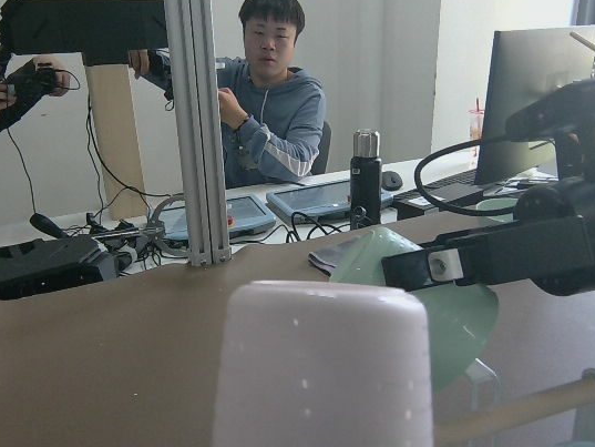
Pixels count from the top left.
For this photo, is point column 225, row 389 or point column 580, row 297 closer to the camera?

point column 225, row 389

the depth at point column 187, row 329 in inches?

26.4 in

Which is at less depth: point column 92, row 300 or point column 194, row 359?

point column 194, row 359

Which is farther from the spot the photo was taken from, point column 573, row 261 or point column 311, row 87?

point column 311, row 87

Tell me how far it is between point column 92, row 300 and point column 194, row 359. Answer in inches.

9.1 in

